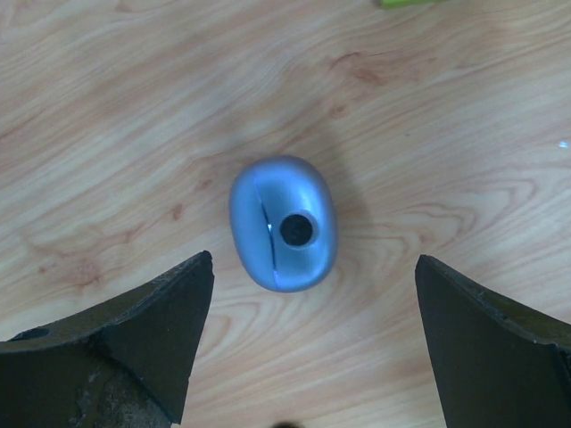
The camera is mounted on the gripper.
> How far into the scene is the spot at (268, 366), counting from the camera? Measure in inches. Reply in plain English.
The spot at (268, 366) lies at roughly 9 in from the camera.
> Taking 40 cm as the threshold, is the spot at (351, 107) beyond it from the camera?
no
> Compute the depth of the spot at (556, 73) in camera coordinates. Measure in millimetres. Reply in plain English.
Seen from the camera, the spot at (556, 73) lies at a depth of 157 mm.
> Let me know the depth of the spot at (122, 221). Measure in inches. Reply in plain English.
The spot at (122, 221) is at a depth of 8 in.
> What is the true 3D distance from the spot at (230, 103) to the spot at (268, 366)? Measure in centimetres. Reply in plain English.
Straight-line distance, the spot at (230, 103) to the spot at (268, 366): 14 cm.
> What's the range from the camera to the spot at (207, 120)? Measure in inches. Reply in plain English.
The distance between the lens and the spot at (207, 120) is 8 in.
